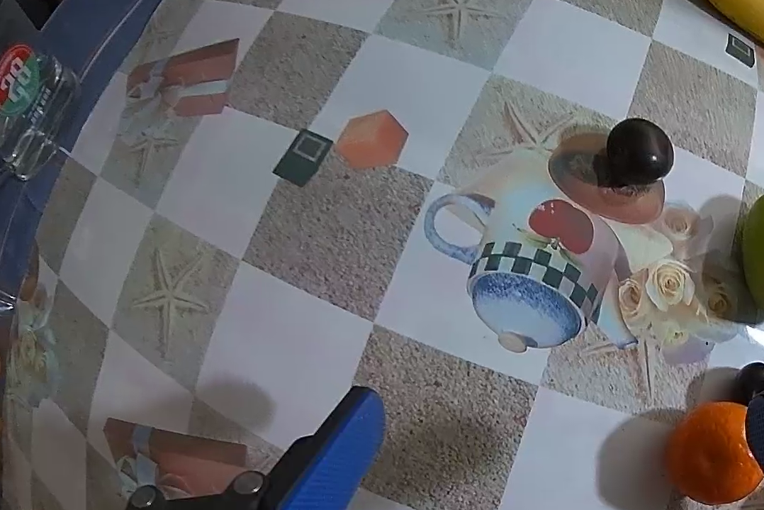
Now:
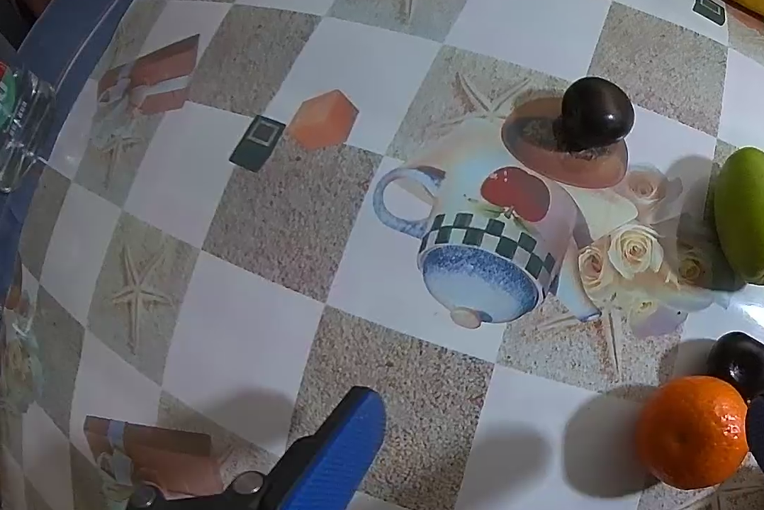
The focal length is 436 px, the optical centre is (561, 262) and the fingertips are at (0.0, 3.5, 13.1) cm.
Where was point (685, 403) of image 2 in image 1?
[716, 426]
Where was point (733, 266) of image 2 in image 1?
[757, 301]
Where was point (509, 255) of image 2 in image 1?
[555, 285]
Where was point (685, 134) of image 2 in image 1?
[717, 174]
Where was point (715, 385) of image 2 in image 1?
[742, 411]
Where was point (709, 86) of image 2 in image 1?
[740, 128]
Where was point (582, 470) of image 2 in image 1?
[614, 486]
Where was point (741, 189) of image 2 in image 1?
out of view
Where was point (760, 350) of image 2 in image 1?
out of view
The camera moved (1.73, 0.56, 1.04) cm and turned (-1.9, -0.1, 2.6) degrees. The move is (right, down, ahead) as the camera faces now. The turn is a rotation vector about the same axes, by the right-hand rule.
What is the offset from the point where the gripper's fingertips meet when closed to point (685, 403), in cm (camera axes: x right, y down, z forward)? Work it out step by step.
Same point in image 1: (716, 426)
Lens distortion: too large to triangulate
Depth ≈ 13.0 cm
Right of the camera ≈ 4.0 cm
Down from the camera ≈ 4.5 cm
From the fingertips = (right, down, depth) − fingertips = (4.0, 4.5, 13.0) − (0.0, 3.5, 13.1) = (4.0, 1.0, -0.1) cm
Would closing now pinch that exact spot? maybe
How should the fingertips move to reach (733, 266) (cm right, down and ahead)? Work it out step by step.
Same point in image 1: (757, 301)
Lens distortion: too large to triangulate
Depth ≈ 16.4 cm
Right of the camera ≈ 6.8 cm
Down from the camera ≈ 0.1 cm
From the fingertips = (right, down, depth) − fingertips = (6.8, 0.1, 16.4) − (0.0, 3.5, 13.1) = (6.8, -3.4, 3.3) cm
Would closing now pinch that exact spot? no
